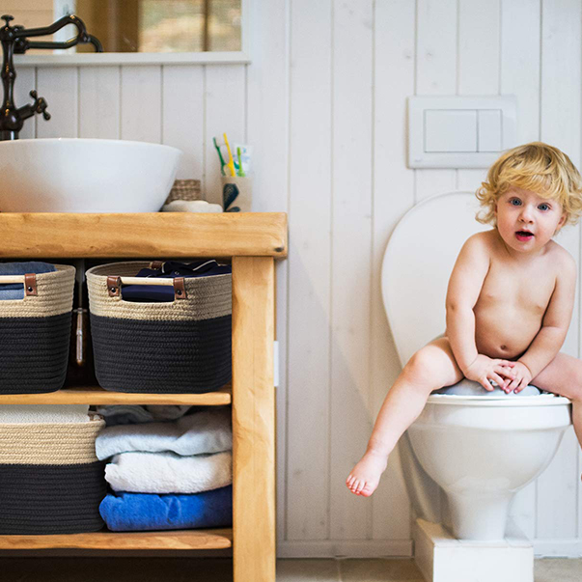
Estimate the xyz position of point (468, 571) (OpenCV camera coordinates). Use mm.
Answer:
(363, 574, 1598)

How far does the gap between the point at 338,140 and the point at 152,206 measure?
511mm

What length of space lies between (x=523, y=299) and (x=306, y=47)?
2.60 feet

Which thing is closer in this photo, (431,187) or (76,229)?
(76,229)

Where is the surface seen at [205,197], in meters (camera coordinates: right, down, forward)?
(-0.21, -0.23, 1.90)

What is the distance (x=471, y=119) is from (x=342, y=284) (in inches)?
19.3

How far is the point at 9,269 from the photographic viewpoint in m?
1.52

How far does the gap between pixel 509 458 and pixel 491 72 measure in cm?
93

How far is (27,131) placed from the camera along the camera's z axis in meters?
1.90

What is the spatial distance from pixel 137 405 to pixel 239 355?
0.34 metres

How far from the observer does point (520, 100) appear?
1898 millimetres

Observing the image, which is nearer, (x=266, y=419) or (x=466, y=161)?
(x=266, y=419)

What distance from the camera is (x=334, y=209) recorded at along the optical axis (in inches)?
74.7

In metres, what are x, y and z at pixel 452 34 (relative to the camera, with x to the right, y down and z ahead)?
(0.38, -0.61, 1.90)

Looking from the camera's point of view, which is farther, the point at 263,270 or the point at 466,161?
the point at 466,161

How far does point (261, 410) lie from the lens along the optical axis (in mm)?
1504

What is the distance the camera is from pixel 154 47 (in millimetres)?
1878

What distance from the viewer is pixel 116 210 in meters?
1.57

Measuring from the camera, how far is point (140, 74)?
1.90 metres

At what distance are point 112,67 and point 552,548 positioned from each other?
157 centimetres

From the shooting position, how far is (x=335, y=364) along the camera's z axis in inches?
74.8
